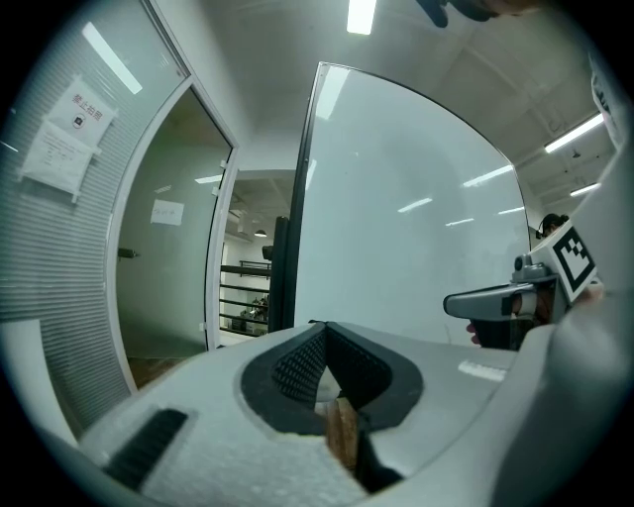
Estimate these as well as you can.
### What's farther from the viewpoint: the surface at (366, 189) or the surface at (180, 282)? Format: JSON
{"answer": "surface at (180, 282)"}

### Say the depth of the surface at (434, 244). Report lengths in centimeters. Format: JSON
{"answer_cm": 26.8}

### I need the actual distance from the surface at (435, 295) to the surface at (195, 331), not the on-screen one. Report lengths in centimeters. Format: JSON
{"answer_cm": 183.9}

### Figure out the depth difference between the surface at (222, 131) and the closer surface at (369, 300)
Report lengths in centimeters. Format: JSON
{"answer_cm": 85.3}

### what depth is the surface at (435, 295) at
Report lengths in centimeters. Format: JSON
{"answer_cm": 26.2}

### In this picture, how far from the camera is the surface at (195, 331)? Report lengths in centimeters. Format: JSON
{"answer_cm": 112.9}

